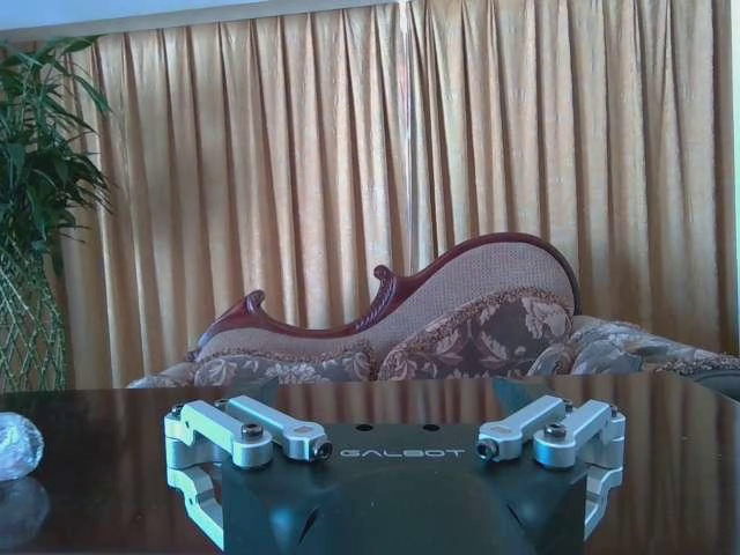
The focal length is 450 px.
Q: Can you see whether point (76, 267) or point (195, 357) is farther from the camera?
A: point (76, 267)
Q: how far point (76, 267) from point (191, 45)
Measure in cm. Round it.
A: 143
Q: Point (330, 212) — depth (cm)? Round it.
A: 248
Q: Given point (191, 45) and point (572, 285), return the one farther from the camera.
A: point (191, 45)
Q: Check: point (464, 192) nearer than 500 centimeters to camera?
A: Yes.
